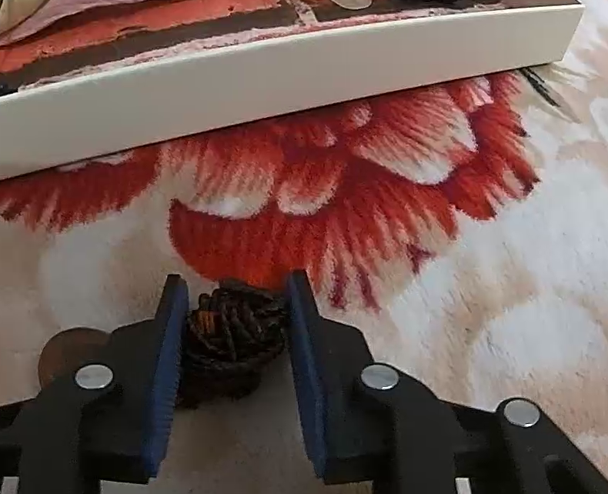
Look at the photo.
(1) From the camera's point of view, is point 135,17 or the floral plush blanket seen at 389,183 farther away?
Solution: It would be point 135,17.
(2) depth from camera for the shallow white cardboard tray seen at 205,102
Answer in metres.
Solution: Roughly 0.141 m from the viewpoint.
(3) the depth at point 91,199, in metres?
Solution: It's roughly 0.139 m from the lens.
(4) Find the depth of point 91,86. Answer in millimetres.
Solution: 117 mm from the camera.
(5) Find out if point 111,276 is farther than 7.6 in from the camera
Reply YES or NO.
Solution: NO
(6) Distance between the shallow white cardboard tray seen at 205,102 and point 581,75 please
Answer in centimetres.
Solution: They're about 19.1 cm apart.
